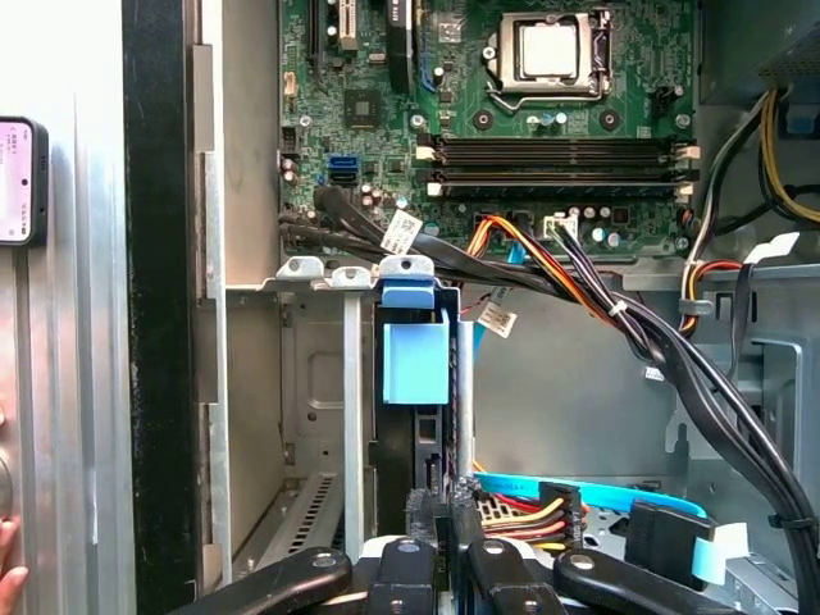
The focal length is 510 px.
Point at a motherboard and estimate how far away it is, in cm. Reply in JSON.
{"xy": [542, 114], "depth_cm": 29.9}
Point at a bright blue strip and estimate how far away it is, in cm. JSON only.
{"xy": [605, 496], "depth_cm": 18.6}
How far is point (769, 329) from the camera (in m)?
0.233
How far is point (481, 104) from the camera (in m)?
0.300
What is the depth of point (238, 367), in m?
0.239
